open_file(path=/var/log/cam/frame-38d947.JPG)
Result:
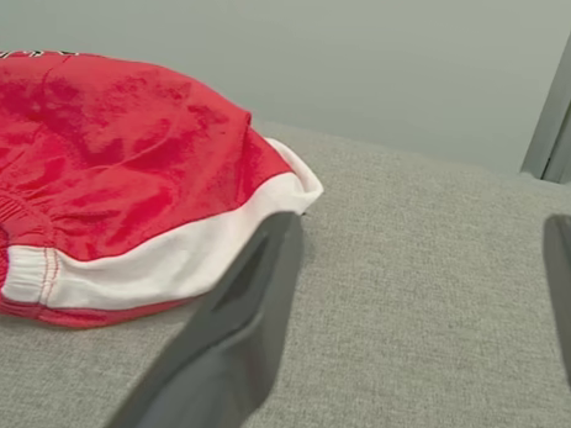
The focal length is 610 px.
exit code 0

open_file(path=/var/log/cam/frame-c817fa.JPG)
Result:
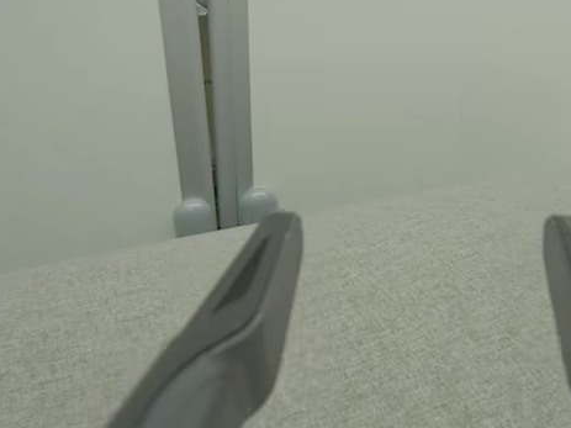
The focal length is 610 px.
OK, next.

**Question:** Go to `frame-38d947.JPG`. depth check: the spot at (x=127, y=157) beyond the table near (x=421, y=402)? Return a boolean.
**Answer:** True

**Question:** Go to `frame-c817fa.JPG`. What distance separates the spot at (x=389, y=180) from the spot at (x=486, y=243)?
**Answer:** 0.396 meters or so.

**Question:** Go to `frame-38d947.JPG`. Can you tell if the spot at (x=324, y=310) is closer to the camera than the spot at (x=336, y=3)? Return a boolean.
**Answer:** True

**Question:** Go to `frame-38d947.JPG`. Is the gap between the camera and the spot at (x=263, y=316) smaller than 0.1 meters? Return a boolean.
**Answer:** True

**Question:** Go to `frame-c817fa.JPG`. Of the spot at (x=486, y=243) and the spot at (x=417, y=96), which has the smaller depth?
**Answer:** The spot at (x=486, y=243), it seems.

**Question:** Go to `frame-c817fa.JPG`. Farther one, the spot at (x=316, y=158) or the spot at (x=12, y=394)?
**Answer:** The spot at (x=316, y=158) lies farther out.

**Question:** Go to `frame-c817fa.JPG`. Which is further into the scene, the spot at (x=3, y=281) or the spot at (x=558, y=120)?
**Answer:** The more distant is the spot at (x=558, y=120).

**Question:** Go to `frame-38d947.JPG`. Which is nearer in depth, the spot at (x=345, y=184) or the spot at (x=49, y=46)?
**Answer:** It looks like the spot at (x=345, y=184) is nearer.

